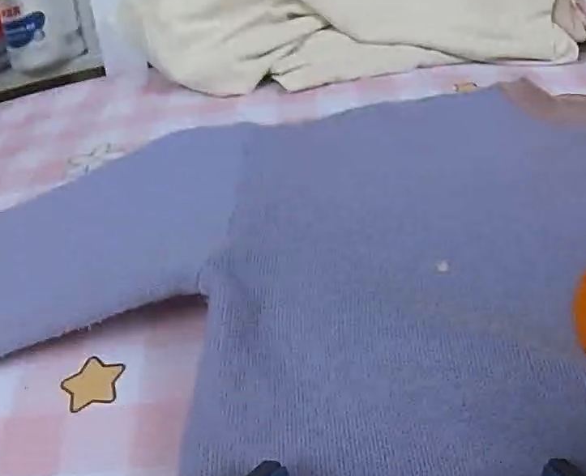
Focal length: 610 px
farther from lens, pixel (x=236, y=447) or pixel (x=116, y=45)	pixel (x=116, y=45)
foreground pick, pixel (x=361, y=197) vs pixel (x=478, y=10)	pixel (x=361, y=197)
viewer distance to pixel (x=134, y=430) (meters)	0.186
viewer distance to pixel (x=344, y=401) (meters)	0.160
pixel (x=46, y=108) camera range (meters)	0.456
